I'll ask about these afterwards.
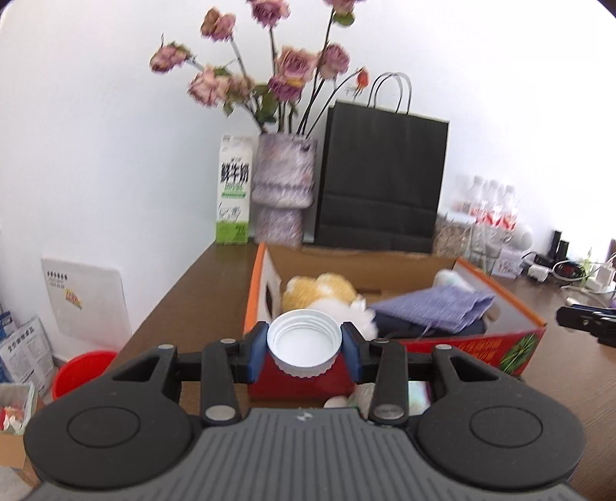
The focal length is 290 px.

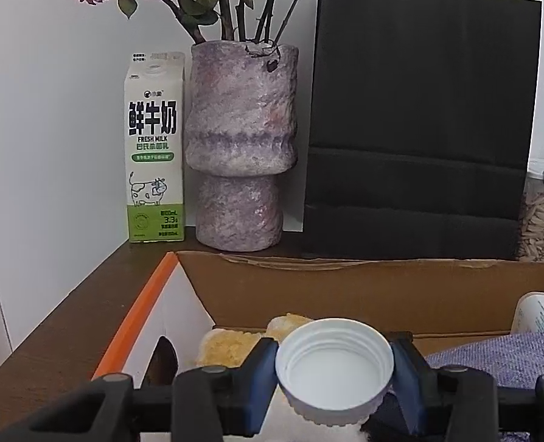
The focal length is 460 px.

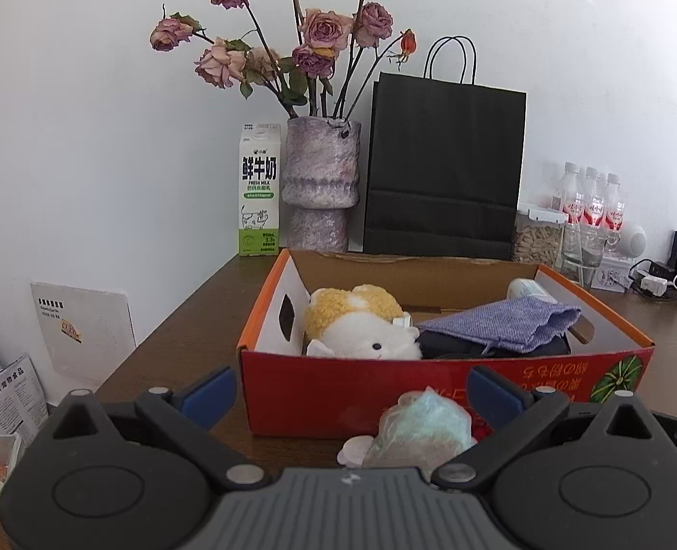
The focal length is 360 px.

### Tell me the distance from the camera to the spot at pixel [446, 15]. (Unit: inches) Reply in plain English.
It's about 21.6 inches away.

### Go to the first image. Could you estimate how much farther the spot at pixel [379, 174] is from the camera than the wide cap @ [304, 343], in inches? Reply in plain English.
Just about 16.8 inches.

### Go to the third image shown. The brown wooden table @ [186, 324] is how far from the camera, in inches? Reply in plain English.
Somewhere near 15.0 inches.

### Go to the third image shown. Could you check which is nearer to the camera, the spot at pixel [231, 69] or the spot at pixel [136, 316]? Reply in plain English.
Looks like the spot at pixel [231, 69].

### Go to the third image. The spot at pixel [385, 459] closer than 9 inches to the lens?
yes

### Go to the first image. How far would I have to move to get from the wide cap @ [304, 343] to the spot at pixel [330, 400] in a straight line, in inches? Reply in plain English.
Looks like 4.7 inches.

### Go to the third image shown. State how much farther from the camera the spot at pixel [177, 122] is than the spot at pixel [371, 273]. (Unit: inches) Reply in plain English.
Estimated 9.2 inches.

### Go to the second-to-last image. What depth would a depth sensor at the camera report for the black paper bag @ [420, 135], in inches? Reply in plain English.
I'd estimate 18.8 inches.

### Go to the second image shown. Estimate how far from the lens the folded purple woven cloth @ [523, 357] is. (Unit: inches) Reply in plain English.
I'd estimate 8.5 inches.

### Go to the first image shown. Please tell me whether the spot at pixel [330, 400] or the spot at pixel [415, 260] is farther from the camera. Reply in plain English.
My answer is the spot at pixel [415, 260].

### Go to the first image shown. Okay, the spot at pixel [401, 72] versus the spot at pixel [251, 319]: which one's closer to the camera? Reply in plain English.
I'd say the spot at pixel [251, 319].

